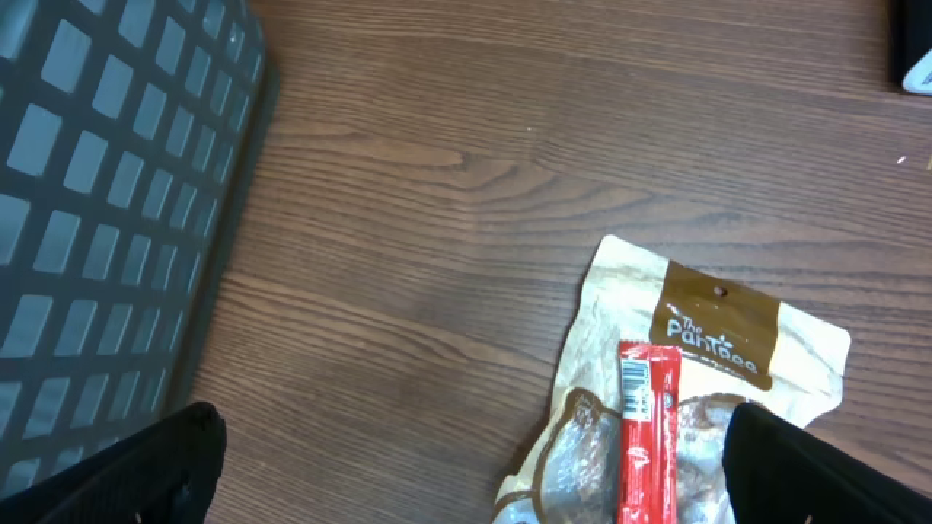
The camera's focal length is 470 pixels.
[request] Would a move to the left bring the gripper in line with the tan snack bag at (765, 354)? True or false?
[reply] False.
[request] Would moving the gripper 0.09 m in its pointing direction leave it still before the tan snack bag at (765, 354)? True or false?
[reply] True.
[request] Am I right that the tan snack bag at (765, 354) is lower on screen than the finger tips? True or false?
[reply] False.
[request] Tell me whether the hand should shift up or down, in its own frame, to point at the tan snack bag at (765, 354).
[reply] Down.
